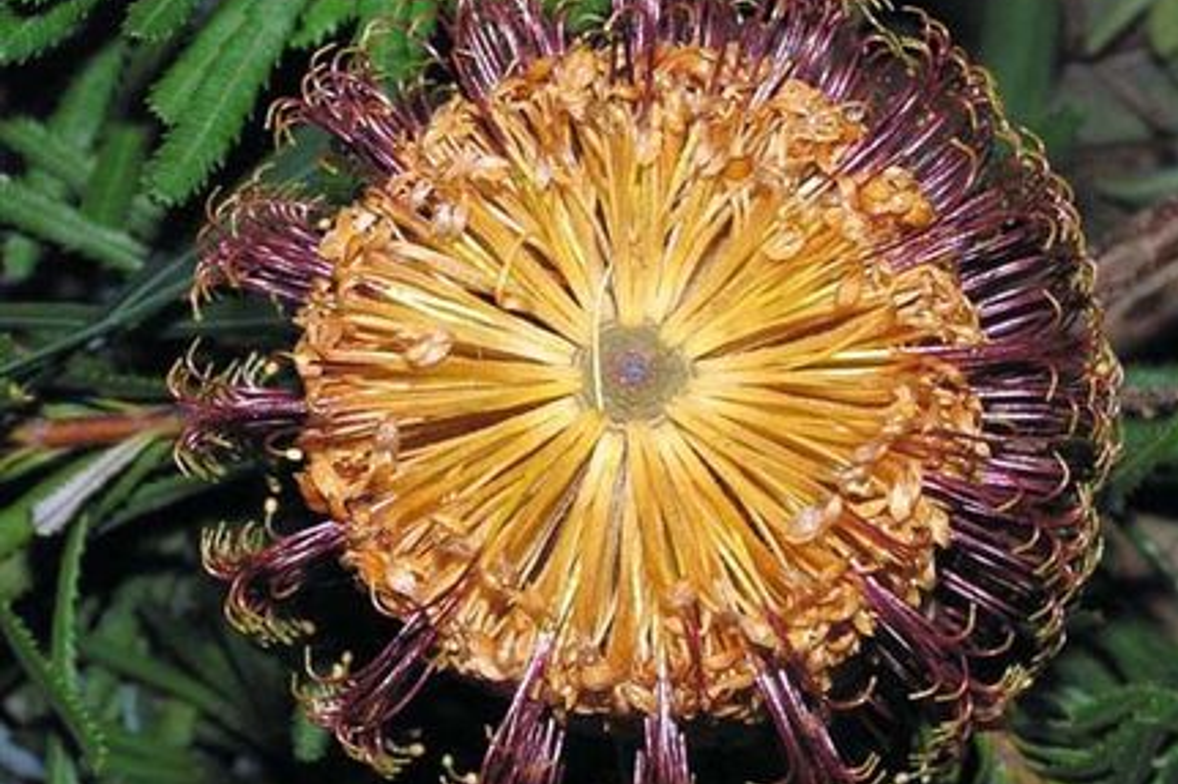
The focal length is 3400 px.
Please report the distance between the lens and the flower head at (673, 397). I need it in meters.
0.257
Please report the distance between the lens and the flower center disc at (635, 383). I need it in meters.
0.256
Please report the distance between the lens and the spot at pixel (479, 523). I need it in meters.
0.252
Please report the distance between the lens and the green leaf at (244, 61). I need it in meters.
0.274
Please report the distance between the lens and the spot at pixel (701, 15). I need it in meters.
0.268
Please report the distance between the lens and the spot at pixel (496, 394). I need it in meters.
0.254
